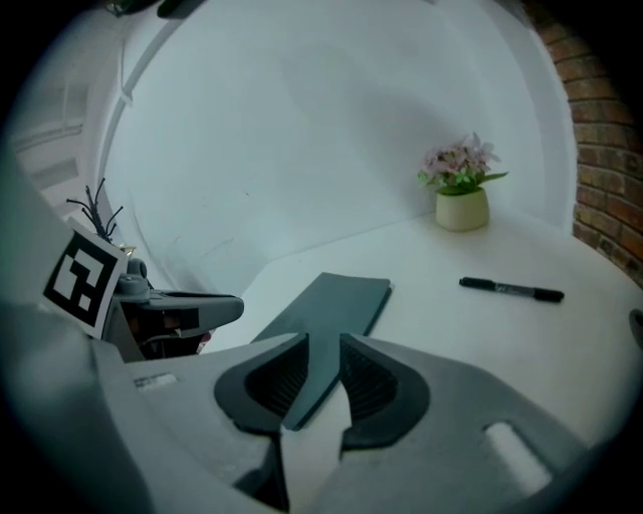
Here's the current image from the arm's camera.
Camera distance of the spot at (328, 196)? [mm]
roughly 436 millimetres

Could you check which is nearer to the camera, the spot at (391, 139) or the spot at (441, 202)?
the spot at (441, 202)

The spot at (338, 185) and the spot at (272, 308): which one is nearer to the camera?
the spot at (272, 308)

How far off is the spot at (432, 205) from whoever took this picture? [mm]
roughly 383 millimetres

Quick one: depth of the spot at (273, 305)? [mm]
roughly 311 millimetres

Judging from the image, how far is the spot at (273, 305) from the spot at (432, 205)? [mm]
roughly 511 millimetres

